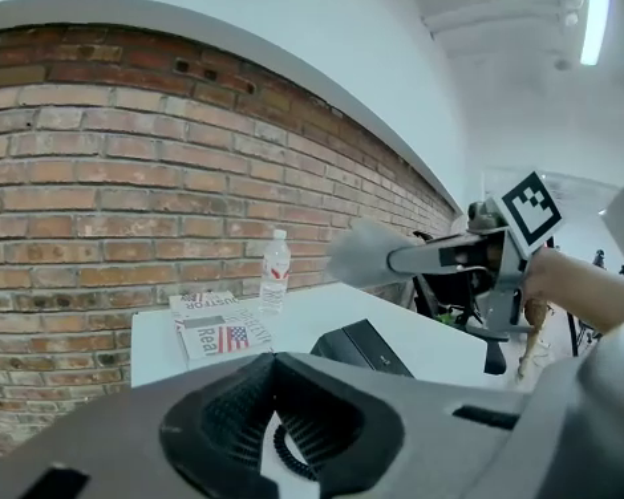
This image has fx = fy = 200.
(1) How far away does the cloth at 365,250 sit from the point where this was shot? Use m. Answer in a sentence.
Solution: The depth of the cloth at 365,250 is 0.257 m.
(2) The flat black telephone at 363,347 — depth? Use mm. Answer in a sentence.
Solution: The depth of the flat black telephone at 363,347 is 306 mm.
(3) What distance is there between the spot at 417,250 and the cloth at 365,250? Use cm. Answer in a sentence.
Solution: A straight line from the spot at 417,250 to the cloth at 365,250 would be 6.2 cm long.
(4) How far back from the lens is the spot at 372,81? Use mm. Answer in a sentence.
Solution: From the lens, the spot at 372,81 is about 631 mm away.
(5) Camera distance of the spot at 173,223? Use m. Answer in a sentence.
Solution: Seen from the camera, the spot at 173,223 lies at a depth of 0.408 m.
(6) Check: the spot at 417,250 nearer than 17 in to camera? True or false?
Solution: True
